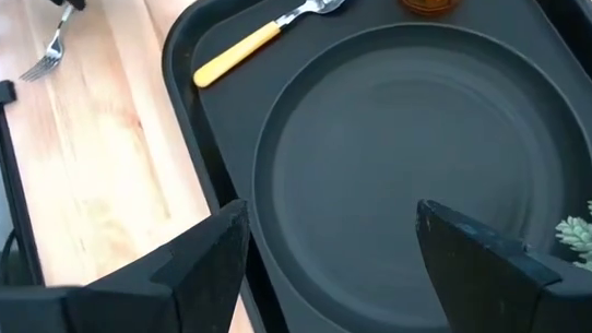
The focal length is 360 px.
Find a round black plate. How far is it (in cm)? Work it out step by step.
Pixel: (419, 115)
Endpoints: (291, 282), (529, 62)
Apparent size = sqrt((529 - 291)^2 + (282 - 62)^2) = 324 px
Physical size: about 25.0 cm
Distance from the camera = focal length * physical size / apparent size = 360 * 25.0 / 324 = 27.8 cm
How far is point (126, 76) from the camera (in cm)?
37.3
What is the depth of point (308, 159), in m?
0.306
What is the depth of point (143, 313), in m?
0.047
